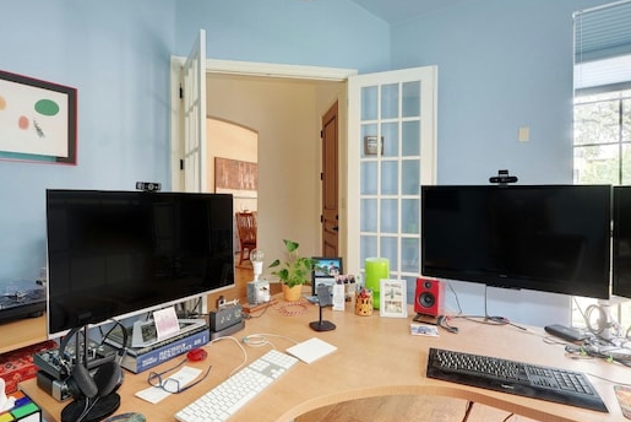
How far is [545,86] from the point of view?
2393 mm

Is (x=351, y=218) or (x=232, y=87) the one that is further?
(x=232, y=87)

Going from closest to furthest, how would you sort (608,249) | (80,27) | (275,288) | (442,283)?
(608,249) < (442,283) < (80,27) < (275,288)

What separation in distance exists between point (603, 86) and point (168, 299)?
341 centimetres

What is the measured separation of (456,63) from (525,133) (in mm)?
791

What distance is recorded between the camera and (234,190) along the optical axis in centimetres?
676

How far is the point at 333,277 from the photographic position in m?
1.68

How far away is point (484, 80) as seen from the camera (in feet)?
8.51

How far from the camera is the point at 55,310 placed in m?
0.84

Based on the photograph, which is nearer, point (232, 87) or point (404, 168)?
point (404, 168)

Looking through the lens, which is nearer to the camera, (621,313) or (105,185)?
(105,185)

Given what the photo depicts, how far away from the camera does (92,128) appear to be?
6.13 ft

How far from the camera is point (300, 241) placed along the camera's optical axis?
15.0ft

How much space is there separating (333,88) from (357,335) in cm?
299

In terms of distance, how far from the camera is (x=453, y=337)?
4.27ft

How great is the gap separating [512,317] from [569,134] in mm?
1400

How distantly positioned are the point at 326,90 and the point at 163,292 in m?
3.39

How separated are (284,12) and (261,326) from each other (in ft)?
7.69

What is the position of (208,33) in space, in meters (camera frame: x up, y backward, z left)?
(1.30, -2.35, 0.79)

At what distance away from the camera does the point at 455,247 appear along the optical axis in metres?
1.43

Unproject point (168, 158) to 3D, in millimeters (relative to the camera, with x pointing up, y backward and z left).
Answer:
(376, -2308, 1060)

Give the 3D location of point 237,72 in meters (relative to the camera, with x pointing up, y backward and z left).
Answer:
(1.04, -2.42, 0.60)

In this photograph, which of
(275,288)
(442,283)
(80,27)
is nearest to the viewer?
(442,283)
